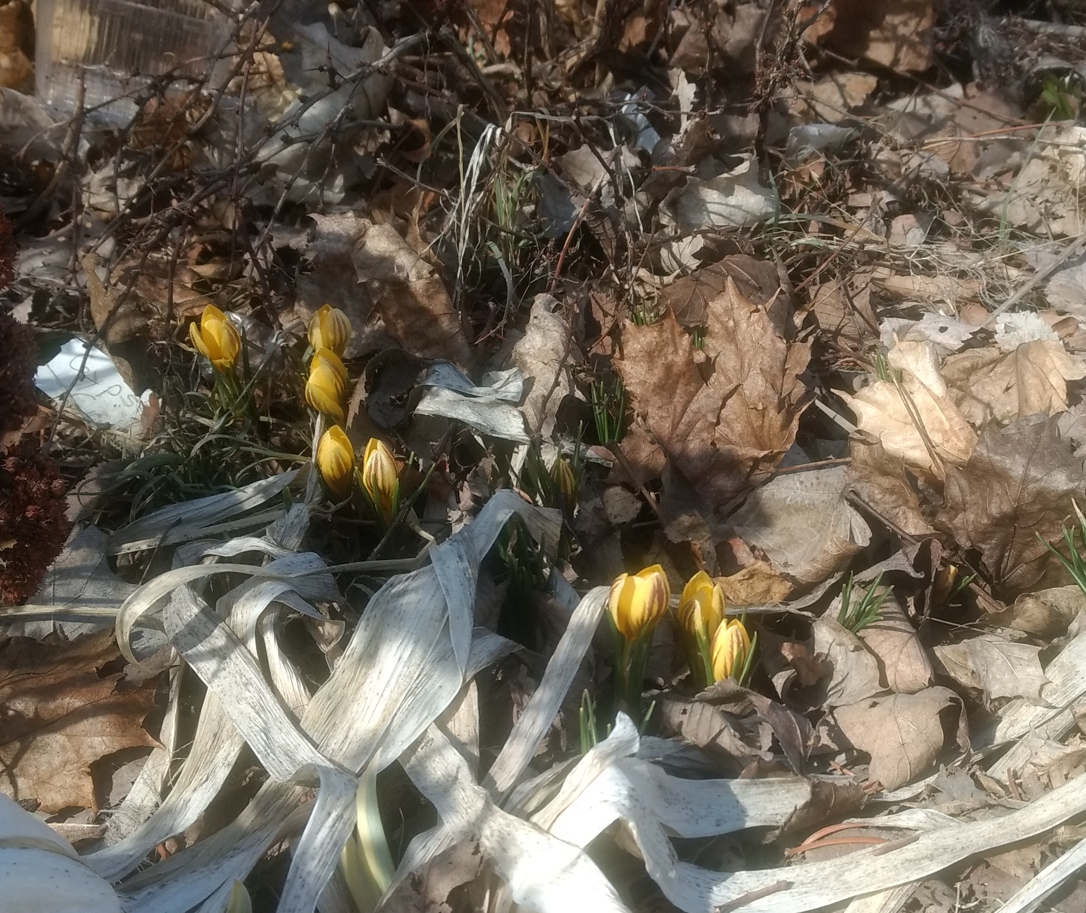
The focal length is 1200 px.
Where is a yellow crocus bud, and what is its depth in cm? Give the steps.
Pixel: (381, 478)
Edges: (374, 438), (389, 522)
Size in the image = √((389 − 374)² + (522 − 438)²) = 85 px
Real size ≈ 4.2 cm
Distance = focal length × real size / size in the image = 1200 × 4.2 / 85 = 59.3 cm
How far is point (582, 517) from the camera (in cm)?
62.1
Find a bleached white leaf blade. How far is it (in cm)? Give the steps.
Pixel: (547, 693)
Edges: (496, 791), (605, 587)
Size in the image = √((605 − 496)² + (791 − 587)²) = 231 px
Real size ≈ 10.0 cm
Distance = focal length × real size / size in the image = 1200 × 10.0 / 231 = 51.9 cm
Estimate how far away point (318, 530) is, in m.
0.63
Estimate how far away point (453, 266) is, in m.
0.77
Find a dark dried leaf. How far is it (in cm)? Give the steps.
Pixel: (720, 403)
Edges: (670, 314), (748, 488)
Size in the image = √((748 − 670)² + (488 − 314)²) = 191 px
Real size ≈ 10.3 cm
Distance = focal length × real size / size in the image = 1200 × 10.3 / 191 = 64.7 cm
